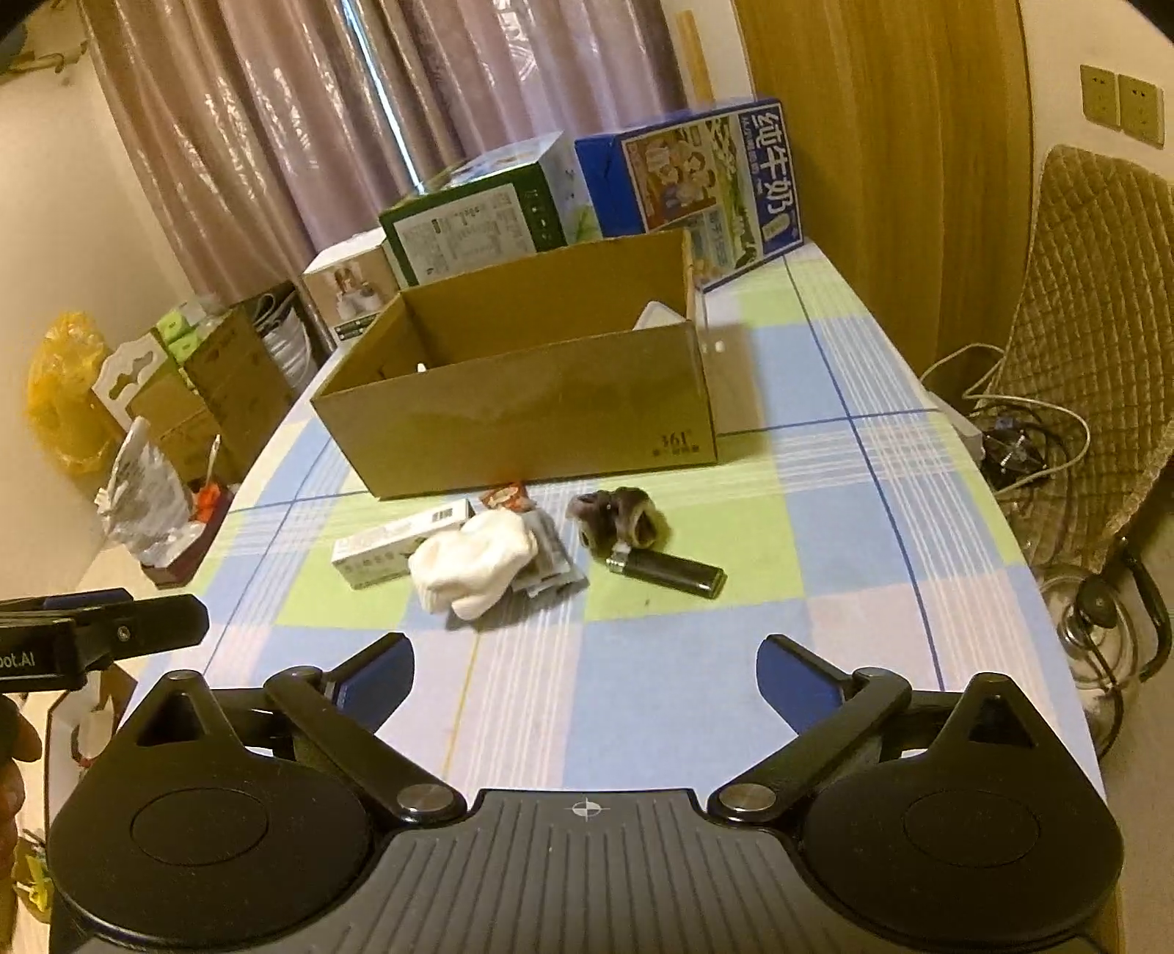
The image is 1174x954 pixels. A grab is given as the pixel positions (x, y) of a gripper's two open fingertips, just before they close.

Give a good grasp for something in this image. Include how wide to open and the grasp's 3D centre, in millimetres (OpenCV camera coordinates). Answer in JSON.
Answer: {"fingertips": [[585, 578], [672, 502]], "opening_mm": 89, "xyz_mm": [33, 23, 397]}

